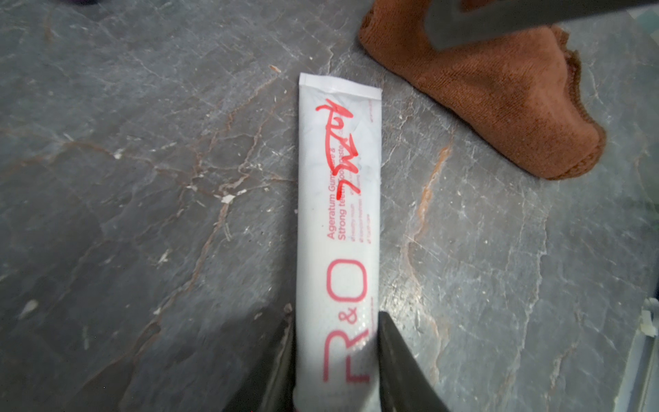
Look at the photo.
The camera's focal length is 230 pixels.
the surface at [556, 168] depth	0.149 meters
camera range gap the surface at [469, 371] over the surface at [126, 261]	0.023 meters
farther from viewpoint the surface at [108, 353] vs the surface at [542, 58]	The surface at [542, 58]
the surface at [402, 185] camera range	0.133 meters
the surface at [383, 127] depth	0.141 meters
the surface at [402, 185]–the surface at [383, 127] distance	0.036 meters
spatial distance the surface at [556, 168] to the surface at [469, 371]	0.131 meters
